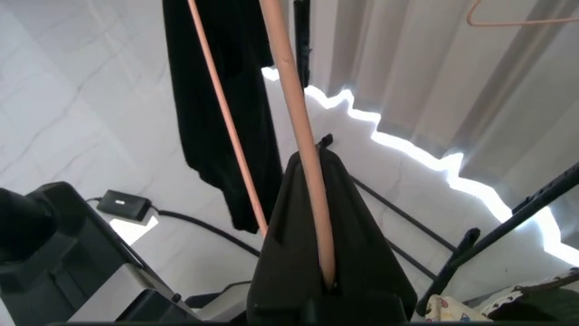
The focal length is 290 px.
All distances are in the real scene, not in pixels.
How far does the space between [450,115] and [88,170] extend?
1.616 metres

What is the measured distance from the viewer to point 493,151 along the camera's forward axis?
1.057m

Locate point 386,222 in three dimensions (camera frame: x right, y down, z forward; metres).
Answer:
(0.402, 0.237, 1.168)

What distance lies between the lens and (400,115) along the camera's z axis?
1.289 metres

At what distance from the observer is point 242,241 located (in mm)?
1148

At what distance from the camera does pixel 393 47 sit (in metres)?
1.146

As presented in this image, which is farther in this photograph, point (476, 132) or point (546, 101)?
point (476, 132)

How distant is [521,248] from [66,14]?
10.063ft

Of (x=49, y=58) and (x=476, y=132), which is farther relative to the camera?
(x=49, y=58)

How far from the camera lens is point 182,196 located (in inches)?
50.17

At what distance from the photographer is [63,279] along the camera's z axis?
38.1 centimetres

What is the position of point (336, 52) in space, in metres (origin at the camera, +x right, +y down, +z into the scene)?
(0.231, -0.508, 1.331)

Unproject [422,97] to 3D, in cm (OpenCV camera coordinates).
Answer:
(54.7, -26.4, 116.4)

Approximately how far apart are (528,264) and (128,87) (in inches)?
81.26

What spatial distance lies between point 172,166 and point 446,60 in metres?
1.208

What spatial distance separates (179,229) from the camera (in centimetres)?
118.5

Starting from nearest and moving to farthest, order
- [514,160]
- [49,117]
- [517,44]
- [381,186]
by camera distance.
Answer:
[517,44], [514,160], [381,186], [49,117]

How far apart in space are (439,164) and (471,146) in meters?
0.174

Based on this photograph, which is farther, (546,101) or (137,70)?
(137,70)

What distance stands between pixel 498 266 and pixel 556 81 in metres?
0.651

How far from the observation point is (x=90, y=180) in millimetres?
1347

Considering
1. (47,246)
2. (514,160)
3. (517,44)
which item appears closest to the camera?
(47,246)

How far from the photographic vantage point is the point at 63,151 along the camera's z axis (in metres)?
1.459
